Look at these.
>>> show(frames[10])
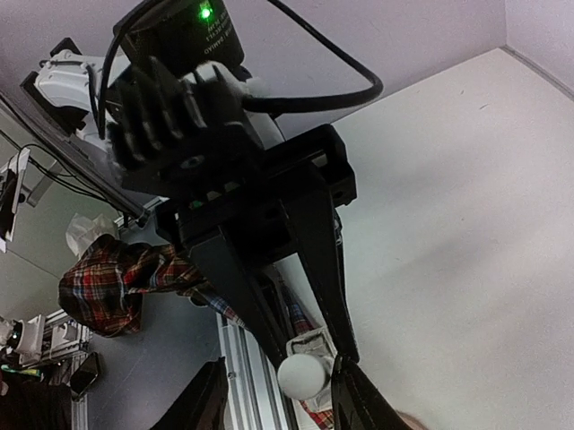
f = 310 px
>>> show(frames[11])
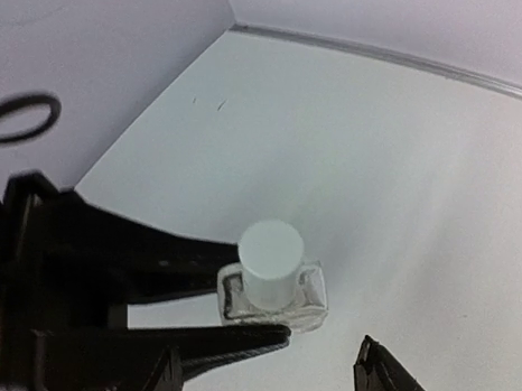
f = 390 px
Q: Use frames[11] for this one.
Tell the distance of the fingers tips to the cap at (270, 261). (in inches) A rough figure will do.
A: approximately 1 inch
